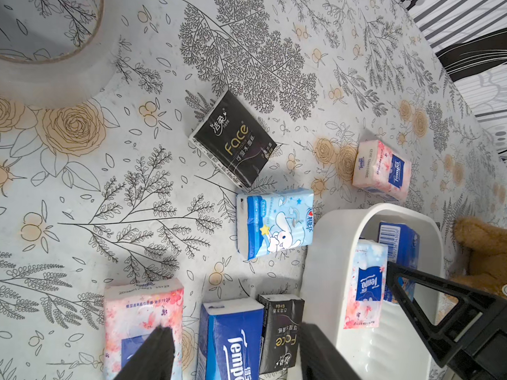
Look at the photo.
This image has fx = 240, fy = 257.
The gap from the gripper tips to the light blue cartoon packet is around 5 inches.
